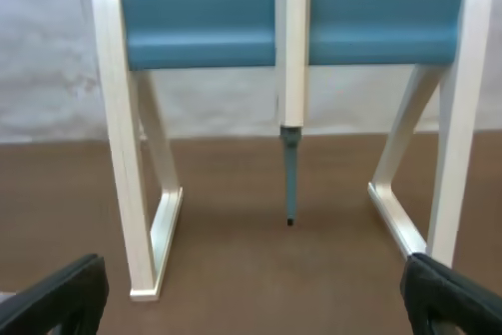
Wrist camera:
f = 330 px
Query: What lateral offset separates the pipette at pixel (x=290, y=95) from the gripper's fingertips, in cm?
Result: right 2.5
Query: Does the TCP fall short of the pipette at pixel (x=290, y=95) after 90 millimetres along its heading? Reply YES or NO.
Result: YES
